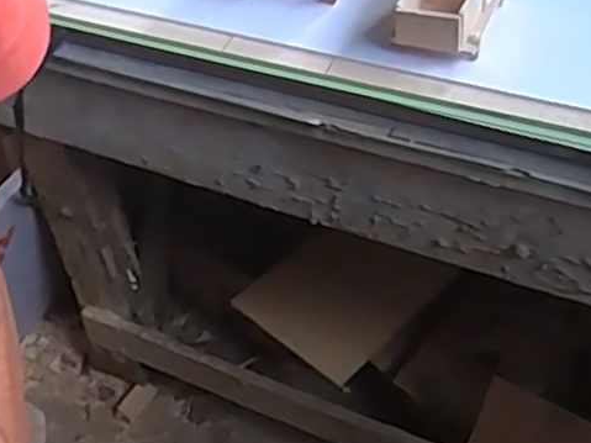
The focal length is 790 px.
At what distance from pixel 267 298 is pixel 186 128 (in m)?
0.485

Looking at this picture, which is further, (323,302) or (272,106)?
(323,302)

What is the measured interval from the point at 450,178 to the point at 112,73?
327 mm

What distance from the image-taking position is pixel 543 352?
120.7 centimetres

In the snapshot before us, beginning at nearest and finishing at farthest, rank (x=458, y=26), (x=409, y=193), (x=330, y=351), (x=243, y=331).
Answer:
(x=458, y=26) < (x=409, y=193) < (x=330, y=351) < (x=243, y=331)

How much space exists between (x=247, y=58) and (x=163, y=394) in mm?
748

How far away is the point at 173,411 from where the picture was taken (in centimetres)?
125.1

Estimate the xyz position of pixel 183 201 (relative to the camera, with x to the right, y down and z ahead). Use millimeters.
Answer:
(-190, -35, 1339)

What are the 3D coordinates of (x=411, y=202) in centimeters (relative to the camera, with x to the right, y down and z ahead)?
(10.5, -1.7, 70.7)

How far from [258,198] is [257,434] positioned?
57.9cm

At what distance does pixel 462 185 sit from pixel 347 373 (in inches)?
20.61

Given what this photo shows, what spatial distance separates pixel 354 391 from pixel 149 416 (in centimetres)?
31.9

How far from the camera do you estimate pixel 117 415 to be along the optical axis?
124.8cm

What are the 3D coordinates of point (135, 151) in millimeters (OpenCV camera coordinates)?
(-169, -75, 828)

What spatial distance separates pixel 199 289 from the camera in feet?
4.477

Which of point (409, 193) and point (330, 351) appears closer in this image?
point (409, 193)

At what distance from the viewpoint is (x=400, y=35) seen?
25.42 inches

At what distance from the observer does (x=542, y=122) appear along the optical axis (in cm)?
59.9

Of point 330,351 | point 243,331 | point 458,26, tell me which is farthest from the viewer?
point 243,331

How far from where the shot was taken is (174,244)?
1364 millimetres

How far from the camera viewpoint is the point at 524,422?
95.7 centimetres

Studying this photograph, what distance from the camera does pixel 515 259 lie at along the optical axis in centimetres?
70.0

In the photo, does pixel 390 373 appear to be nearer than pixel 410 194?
No
